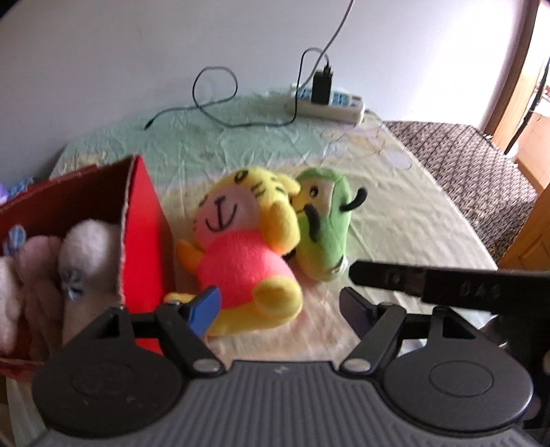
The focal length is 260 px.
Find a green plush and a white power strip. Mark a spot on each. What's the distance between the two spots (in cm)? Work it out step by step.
Green plush: at (327, 219), depth ≈ 25.3 cm
White power strip: at (338, 111), depth ≈ 47.8 cm
Gap in the image plane ≈ 24.1 cm
Depth gap = 47.8 - 25.3 = 22.5 cm
Total distance = √(gap in the image plane² + depth gap²) = √(24.1² + 22.5²) = 33.0 cm
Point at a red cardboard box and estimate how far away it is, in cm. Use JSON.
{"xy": [144, 233], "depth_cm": 19.7}
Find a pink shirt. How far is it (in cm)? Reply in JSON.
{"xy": [241, 247], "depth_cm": 21.7}
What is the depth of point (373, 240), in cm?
31.6
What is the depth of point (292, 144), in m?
0.435
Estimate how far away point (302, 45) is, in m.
0.504
